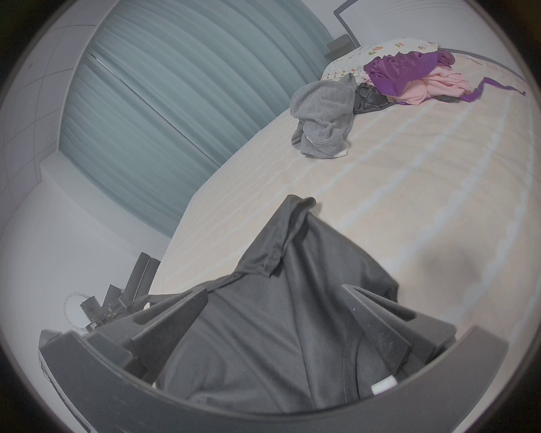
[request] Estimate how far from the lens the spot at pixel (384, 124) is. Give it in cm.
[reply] ~21.0 cm
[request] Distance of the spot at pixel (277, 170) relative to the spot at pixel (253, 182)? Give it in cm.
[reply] ~9.5 cm
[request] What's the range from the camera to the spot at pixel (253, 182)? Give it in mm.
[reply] ~446 mm
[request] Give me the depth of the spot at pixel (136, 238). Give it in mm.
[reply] ~1729 mm
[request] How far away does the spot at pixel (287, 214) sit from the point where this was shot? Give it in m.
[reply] ~0.201 m
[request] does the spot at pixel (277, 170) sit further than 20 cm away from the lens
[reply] Yes
